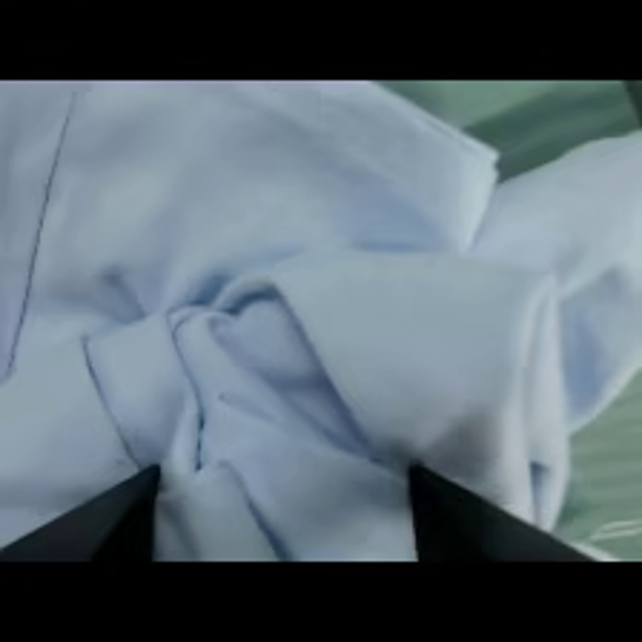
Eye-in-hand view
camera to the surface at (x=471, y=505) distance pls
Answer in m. 0.163 metres
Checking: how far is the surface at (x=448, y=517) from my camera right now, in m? 0.163 metres
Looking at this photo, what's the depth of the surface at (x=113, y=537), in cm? 15.2 centimetres
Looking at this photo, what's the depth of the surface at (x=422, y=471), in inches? 7.4 inches
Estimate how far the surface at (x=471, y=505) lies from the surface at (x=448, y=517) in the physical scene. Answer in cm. 0.6 centimetres
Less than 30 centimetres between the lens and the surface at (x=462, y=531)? yes
